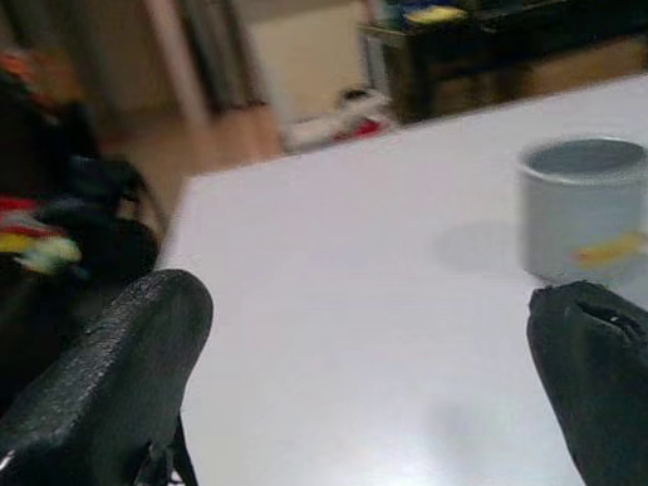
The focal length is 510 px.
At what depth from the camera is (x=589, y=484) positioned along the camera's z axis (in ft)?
0.27

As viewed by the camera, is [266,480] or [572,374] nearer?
[572,374]

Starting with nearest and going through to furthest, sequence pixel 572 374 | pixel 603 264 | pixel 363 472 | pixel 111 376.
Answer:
pixel 111 376, pixel 572 374, pixel 363 472, pixel 603 264

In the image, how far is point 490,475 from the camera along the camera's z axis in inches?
8.84

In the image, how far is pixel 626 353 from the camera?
7.2 centimetres

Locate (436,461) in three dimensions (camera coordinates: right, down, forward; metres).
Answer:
(0.052, 0.102, 0.236)

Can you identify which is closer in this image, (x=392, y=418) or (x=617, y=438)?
(x=617, y=438)

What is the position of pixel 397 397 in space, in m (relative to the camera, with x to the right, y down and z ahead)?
(0.040, 0.083, 0.275)

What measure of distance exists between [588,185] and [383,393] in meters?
0.17

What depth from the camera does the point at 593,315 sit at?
8.0 cm

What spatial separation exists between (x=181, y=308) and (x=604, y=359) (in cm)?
6.8

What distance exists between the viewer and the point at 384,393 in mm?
279

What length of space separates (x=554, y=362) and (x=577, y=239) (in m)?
0.25

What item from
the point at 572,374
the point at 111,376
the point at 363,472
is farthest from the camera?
the point at 363,472

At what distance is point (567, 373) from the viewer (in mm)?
87

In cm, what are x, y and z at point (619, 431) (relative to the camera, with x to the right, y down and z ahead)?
(4.2, 2.7, 7.2)

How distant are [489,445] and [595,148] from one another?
0.689ft

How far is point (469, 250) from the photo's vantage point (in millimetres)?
391

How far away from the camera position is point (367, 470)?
239 millimetres

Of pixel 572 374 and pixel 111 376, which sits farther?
pixel 572 374

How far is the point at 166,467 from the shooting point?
80mm

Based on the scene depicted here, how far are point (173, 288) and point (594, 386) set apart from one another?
2.75 inches

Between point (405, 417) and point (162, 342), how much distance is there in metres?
0.21
